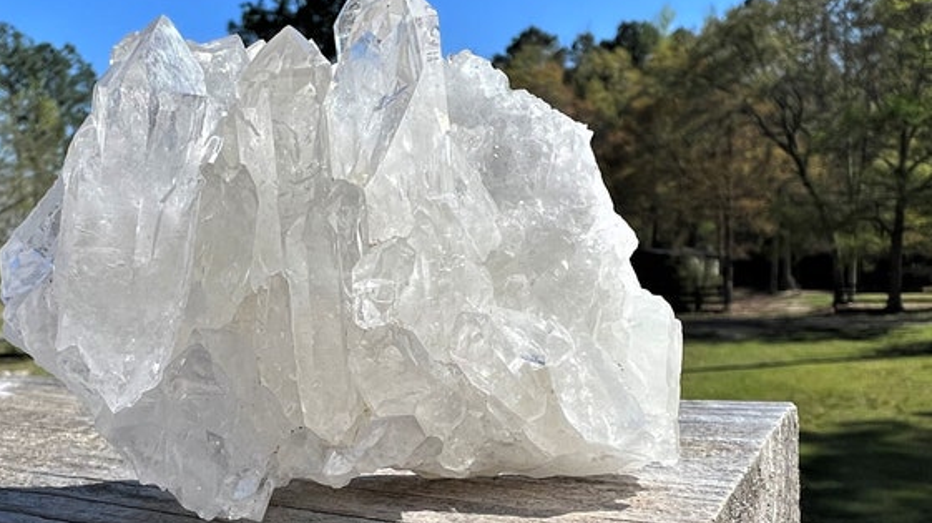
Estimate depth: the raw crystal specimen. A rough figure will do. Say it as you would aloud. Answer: Two hundred sixty-nine millimetres.
